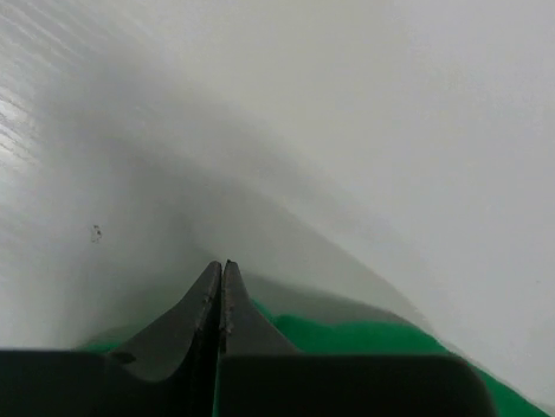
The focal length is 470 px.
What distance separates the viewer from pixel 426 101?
0.244 m

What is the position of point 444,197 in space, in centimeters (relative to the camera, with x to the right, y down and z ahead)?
(8.9, -0.6, 25.8)

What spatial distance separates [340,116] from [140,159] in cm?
9.6

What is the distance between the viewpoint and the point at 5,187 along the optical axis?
16.9 centimetres

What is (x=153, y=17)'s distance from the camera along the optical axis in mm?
183

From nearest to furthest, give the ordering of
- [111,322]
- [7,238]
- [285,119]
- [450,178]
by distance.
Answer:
[7,238]
[111,322]
[285,119]
[450,178]

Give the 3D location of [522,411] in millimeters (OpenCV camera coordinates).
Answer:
(157, 131, 307)

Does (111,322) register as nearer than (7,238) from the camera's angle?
No

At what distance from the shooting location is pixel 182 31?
18.9cm

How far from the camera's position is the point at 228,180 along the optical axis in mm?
206

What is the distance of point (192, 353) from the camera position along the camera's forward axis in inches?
3.06

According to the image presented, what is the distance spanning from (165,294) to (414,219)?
0.136 metres

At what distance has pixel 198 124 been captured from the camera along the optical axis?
0.647ft

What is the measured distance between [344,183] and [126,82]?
11.2 cm

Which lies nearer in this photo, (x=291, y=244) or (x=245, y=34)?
(x=245, y=34)

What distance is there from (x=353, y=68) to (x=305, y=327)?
127 mm

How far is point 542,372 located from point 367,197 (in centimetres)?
18.9

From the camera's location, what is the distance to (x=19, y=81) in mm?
167

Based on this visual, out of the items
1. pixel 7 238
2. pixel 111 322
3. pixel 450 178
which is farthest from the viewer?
pixel 450 178

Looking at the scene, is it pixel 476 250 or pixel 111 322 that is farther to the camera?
pixel 476 250

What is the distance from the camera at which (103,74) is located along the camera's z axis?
0.586 feet

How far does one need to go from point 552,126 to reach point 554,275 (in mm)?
94

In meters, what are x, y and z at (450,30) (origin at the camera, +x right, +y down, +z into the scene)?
(0.087, -0.090, 0.244)
